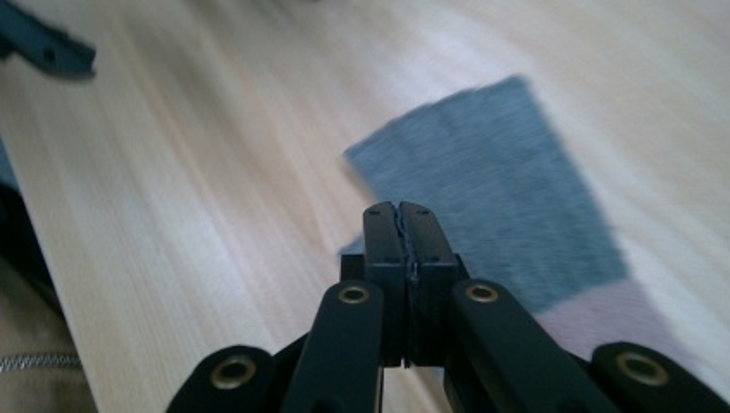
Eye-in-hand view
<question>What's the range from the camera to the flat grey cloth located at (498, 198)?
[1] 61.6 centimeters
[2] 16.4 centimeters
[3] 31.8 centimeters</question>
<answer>2</answer>
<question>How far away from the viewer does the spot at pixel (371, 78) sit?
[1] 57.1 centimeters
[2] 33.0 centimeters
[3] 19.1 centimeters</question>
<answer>3</answer>
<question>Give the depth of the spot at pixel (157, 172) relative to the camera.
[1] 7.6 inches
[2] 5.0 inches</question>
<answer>1</answer>
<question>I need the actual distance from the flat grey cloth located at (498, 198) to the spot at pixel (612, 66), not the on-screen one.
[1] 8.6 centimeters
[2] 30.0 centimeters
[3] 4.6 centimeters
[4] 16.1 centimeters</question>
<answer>1</answer>
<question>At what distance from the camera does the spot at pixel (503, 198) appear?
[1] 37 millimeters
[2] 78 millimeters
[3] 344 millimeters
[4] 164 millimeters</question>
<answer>4</answer>
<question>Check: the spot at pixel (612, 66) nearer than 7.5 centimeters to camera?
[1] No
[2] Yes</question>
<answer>1</answer>
